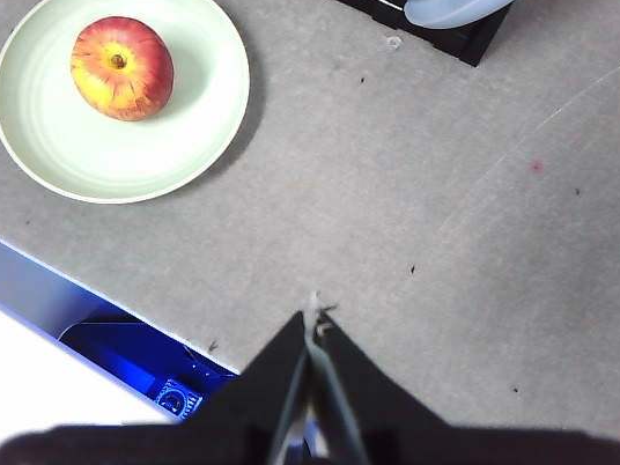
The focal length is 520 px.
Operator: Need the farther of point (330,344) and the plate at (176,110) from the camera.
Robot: The plate at (176,110)
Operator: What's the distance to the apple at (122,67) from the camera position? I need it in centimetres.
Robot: 37.0 cm
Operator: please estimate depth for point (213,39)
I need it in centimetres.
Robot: 43.1 cm
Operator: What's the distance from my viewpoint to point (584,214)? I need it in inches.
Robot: 16.4 in
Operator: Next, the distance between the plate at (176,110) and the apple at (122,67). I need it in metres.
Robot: 0.061 m
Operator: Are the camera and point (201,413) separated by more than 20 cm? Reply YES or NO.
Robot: NO
